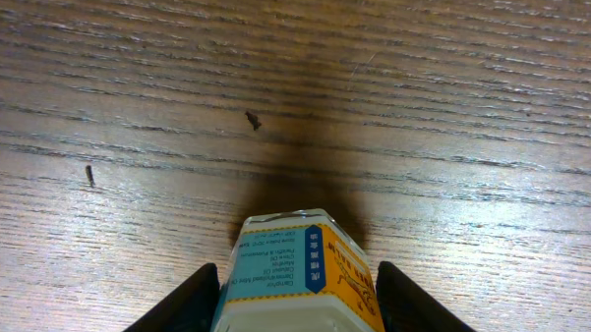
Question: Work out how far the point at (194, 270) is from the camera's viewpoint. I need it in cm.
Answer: 10.7

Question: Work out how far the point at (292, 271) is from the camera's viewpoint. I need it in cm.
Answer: 7.1

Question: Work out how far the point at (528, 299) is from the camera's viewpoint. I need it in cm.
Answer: 11.1

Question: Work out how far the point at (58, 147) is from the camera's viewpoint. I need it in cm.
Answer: 8.6

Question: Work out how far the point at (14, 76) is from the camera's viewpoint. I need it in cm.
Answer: 7.7

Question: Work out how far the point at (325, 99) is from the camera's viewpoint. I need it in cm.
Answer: 7.8

